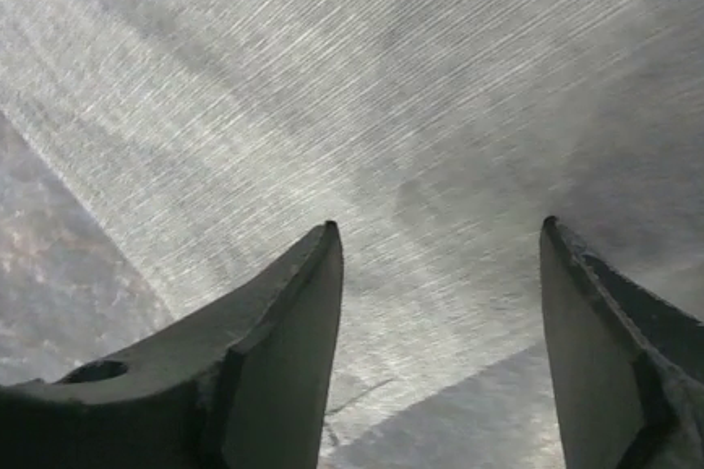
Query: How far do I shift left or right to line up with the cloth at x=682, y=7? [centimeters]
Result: For the cloth at x=682, y=7: 4.6 centimeters to the right.
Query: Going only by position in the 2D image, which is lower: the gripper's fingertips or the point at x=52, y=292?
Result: The point at x=52, y=292 is lower in the 2D image.
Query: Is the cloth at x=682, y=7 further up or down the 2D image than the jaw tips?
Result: The cloth at x=682, y=7 is further up in the 2D image.
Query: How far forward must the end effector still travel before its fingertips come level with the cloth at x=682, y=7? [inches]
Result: Estimated 1.0 inches.
